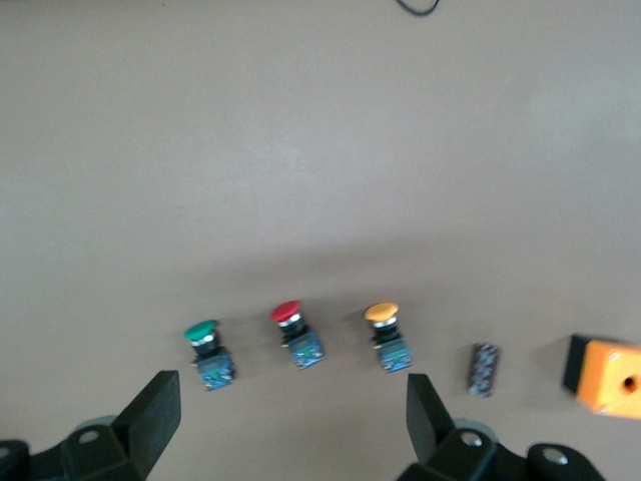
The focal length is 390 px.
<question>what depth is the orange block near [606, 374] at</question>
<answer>45.3 cm</answer>
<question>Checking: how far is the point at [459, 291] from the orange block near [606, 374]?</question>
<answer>18.9 cm</answer>
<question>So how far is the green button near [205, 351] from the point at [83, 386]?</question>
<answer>17.4 cm</answer>
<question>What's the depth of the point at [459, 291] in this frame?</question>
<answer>50.0 cm</answer>
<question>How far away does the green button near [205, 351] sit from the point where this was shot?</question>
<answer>46.6 cm</answer>
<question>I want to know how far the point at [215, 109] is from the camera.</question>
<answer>46.6 cm</answer>
